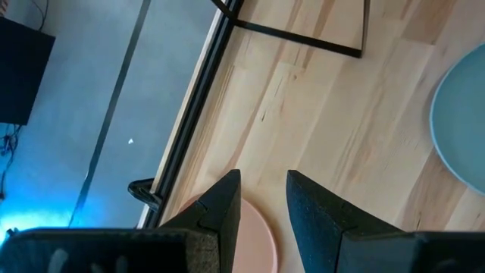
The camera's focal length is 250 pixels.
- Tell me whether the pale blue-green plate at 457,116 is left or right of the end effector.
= right
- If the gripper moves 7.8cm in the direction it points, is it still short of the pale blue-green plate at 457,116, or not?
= yes
